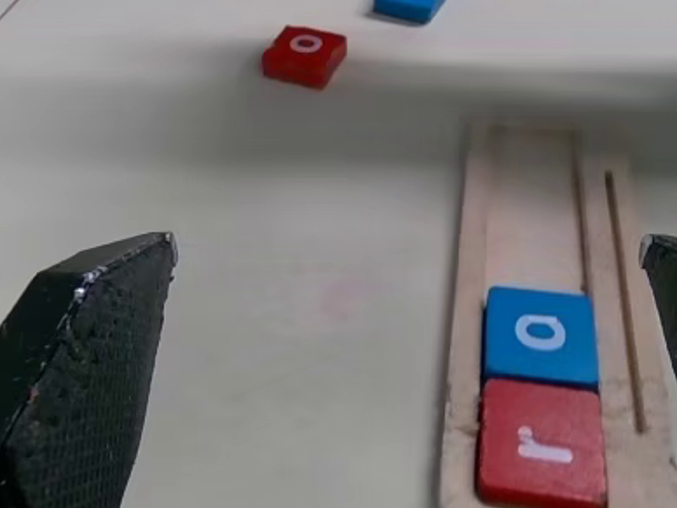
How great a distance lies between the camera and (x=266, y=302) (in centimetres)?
22.1

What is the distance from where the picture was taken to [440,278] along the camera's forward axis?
0.226m

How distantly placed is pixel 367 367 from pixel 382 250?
46mm

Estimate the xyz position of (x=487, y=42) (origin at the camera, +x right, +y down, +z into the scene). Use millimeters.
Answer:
(71, -102, 324)

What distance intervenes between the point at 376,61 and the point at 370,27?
0.032 m

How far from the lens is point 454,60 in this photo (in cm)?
31.3

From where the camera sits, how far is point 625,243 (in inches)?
9.11

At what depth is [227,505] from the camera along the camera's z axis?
7.00 inches

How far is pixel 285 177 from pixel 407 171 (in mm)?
46

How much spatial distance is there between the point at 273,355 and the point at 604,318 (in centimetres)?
10.1

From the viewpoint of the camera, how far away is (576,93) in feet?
0.971

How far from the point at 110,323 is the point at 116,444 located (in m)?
0.014

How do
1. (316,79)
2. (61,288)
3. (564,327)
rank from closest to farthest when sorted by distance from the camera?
(61,288), (564,327), (316,79)

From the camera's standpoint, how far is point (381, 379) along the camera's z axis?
0.202 meters

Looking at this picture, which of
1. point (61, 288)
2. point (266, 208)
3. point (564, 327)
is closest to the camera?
point (61, 288)

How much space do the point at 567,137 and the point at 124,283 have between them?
0.746 feet

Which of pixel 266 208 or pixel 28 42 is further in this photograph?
pixel 28 42

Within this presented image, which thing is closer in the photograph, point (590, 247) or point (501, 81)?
point (590, 247)

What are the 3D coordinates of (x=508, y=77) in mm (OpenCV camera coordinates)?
(76, -79, 304)

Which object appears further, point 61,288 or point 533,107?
point 533,107

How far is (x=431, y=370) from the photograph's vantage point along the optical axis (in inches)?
8.02

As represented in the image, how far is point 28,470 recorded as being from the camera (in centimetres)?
6.3

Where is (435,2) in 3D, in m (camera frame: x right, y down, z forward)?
(0.048, -0.126, 0.336)
